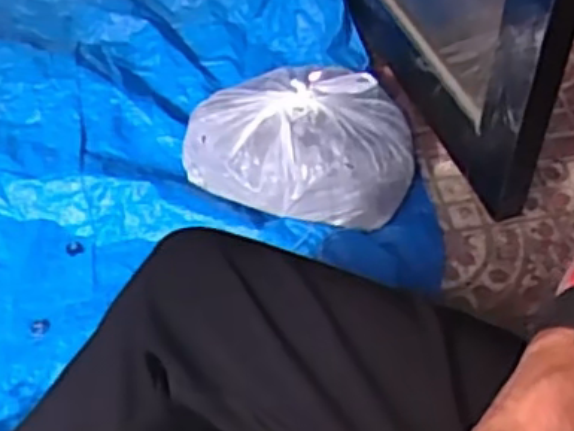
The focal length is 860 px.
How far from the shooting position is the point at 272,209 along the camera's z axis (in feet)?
3.336

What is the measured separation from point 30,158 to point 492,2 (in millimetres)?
744

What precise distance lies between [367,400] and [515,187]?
17.43 inches

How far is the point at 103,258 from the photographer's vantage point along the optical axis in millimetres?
1025

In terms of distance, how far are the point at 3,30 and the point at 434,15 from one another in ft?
2.122

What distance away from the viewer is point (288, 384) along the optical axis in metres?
0.554

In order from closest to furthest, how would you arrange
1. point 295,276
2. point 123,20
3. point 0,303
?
point 295,276 < point 0,303 < point 123,20

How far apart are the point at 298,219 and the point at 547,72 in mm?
344

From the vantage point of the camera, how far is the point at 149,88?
1.181 metres

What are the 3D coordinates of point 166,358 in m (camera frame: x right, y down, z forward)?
(-0.082, 0.097, 0.584)

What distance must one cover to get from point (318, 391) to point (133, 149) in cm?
62.9

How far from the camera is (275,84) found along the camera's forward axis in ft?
3.641

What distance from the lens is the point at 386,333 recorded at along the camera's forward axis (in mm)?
565

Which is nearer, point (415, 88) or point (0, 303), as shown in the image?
point (0, 303)

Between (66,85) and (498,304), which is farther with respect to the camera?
(66,85)

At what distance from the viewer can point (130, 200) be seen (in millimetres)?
1038

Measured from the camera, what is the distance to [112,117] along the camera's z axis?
3.710ft

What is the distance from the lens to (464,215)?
3.524 ft

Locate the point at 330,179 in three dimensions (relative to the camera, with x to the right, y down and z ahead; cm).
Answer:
(5.0, -4.2, 99.4)

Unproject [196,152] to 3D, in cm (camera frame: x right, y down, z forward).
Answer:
(-11.3, -7.8, 105.7)

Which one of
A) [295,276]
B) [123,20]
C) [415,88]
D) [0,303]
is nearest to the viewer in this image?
[295,276]

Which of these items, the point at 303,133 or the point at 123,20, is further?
the point at 123,20

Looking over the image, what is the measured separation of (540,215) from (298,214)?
30.5cm
